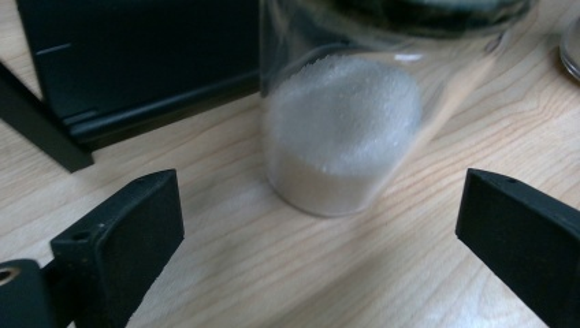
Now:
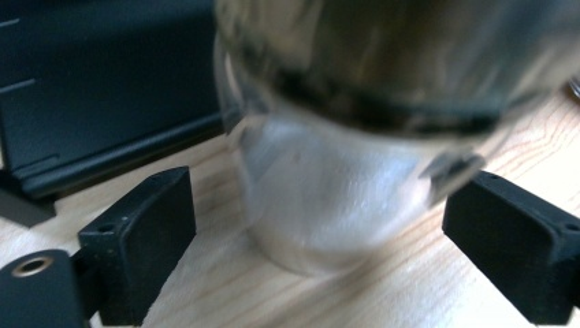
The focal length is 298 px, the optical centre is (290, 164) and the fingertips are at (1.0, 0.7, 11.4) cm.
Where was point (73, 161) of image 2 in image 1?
[111, 112]
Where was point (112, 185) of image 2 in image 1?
[143, 138]
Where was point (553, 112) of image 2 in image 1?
[546, 87]
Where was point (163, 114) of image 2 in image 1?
[191, 74]
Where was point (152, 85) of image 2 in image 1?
[180, 48]
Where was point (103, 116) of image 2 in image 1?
[136, 75]
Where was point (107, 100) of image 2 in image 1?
[139, 60]
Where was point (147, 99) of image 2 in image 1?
[175, 60]
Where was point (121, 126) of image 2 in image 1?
[152, 84]
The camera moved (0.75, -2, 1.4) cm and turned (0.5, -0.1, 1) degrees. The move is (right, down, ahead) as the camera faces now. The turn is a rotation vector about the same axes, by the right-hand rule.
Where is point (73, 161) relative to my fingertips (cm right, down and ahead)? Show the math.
Same point in image 1: (111, 112)
Lens distortion: small
Corrected for the turn = (111, 112) rotated by (-0.5, 0.1, -1) degrees = (111, 118)
Parallax in y = 118 - 161 = -43 px
Pixels from centre = 118 - 164 = -46 px
Depth = (focal length * move down - pixels from centre * move ahead) / parallax = (298 * (-2) - (-46) * 1.4) / (-43) = (-596 - (-64.4)) / (-43) = -531.6 / (-43) = 12.4 cm
Right of the camera = (x - centre x) * depth / focal length = (73 - 290) * 12.4 / 298 = -9.0 cm
Down from the camera = (y - centre y) * depth / focal length = (161 - 164) * 12.4 / 298 = -0.1 cm
From the fingertips = (right, down, depth) - fingertips = (-9.0, -0.1, 12.4) - (1.0, 0.7, 11.4) = (-10.0, -0.8, 1.0) cm
Between the fingers? no
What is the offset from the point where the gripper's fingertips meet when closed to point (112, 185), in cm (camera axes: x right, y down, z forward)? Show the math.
Same point in image 1: (143, 138)
Lens distortion: small
Corrected for the turn = (143, 138) rotated by (-0.5, 0.1, -1) degrees = (143, 143)
Parallax in y = 143 - 185 = -42 px
Pixels from centre = 143 - 164 = -21 px
Depth = (focal length * move down - pixels from centre * move ahead) / parallax = (298 * (-2) - (-21) * 1.4) / (-42) = (-596 - (-29.4)) / (-42) = -566.6 / (-42) = 13.5 cm
Right of the camera = (x - centre x) * depth / focal length = (112 - 290) * 13.5 / 298 = -8.1 cm
Down from the camera = (y - centre y) * depth / focal length = (185 - 164) * 13.5 / 298 = 1.0 cm
From the fingertips = (right, down, depth) - fingertips = (-8.1, 1.0, 13.5) - (1.0, 0.7, 11.4) = (-9.1, 0.3, 2.1) cm
Between the fingers? no
